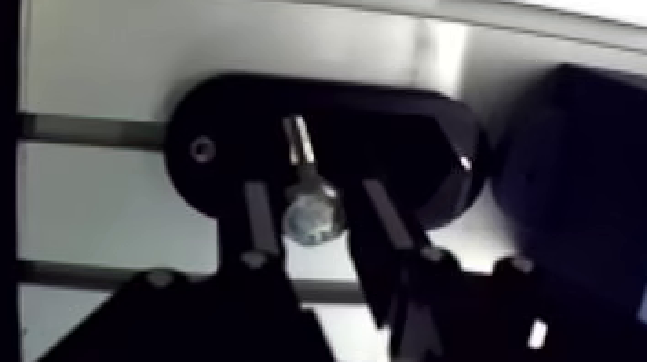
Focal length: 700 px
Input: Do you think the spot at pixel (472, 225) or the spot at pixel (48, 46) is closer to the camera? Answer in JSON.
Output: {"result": "spot at pixel (48, 46)"}
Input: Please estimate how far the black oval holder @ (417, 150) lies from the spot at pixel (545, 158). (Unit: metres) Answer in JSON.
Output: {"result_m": 0.048}
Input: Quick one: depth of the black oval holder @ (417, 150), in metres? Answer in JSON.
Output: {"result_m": 0.217}
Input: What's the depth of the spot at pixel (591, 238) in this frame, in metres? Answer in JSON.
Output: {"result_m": 0.210}
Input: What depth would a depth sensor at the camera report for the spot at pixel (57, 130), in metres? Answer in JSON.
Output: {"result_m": 0.209}
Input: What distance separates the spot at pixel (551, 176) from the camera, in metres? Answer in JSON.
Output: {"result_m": 0.230}
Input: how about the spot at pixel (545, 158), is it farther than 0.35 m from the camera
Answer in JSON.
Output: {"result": false}
